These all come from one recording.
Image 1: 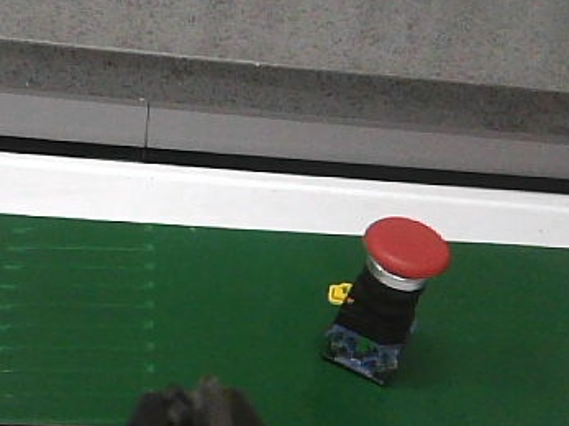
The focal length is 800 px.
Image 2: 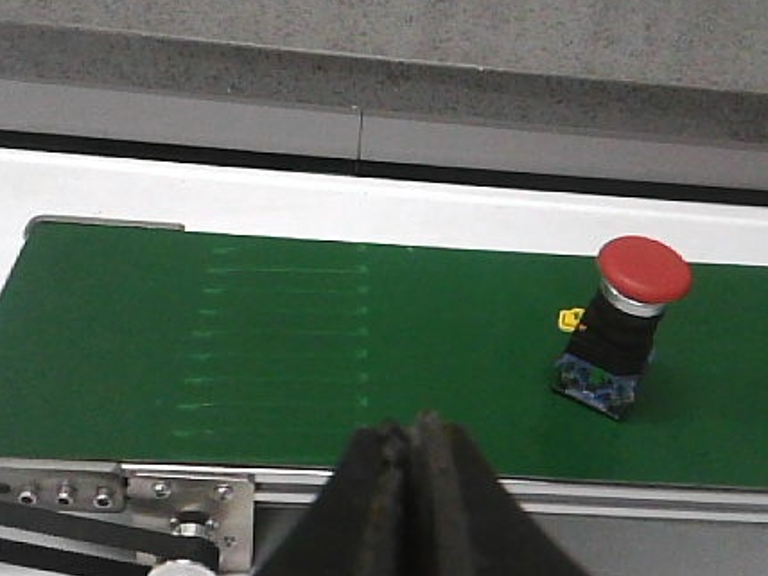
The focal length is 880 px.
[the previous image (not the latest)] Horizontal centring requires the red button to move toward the left.
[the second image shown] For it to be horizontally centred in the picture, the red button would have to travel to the left.
